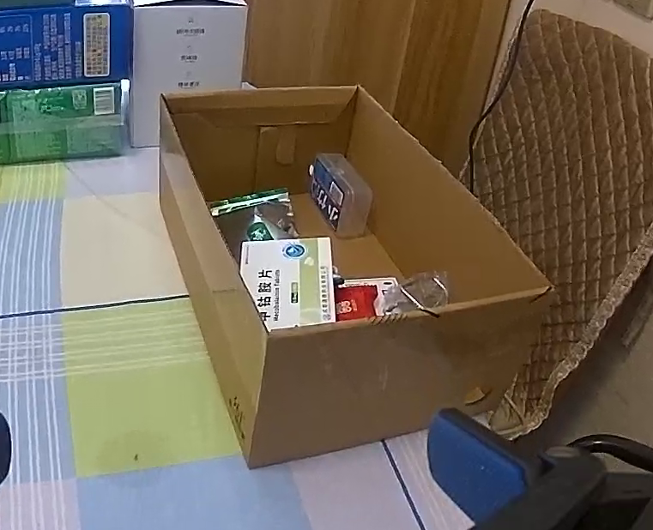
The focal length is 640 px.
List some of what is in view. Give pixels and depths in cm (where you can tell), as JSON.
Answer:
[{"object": "white box", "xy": [188, 56], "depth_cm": 69.5}, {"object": "small clear case", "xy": [340, 183]}, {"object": "cardboard box", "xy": [391, 371], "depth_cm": 41.1}, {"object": "red sachet", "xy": [357, 301], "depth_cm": 51.2}, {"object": "clear crinkled wrapper", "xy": [418, 291]}, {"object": "green foil packet", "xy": [251, 218], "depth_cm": 56.9}]

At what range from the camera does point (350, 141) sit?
0.692 meters

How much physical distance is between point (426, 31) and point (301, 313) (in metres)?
0.730

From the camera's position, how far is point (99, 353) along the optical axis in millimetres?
487

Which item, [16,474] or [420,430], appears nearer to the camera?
[16,474]

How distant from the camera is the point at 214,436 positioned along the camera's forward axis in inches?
17.56

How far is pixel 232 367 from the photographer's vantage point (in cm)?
43.1

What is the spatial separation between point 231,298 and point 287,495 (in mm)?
141

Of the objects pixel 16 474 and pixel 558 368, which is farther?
pixel 558 368

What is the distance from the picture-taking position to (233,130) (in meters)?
0.628

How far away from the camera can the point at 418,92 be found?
1.092 metres

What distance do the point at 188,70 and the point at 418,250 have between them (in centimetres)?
34.1

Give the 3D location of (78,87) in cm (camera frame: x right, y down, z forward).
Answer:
(-26.9, -19.8, 64.7)

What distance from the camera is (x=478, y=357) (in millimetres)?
440

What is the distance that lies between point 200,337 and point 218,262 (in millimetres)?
119

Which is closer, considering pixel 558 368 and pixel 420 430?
pixel 420 430

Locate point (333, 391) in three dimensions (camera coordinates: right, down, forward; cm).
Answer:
(0.5, 8.0, 40.2)

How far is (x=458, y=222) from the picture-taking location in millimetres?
530
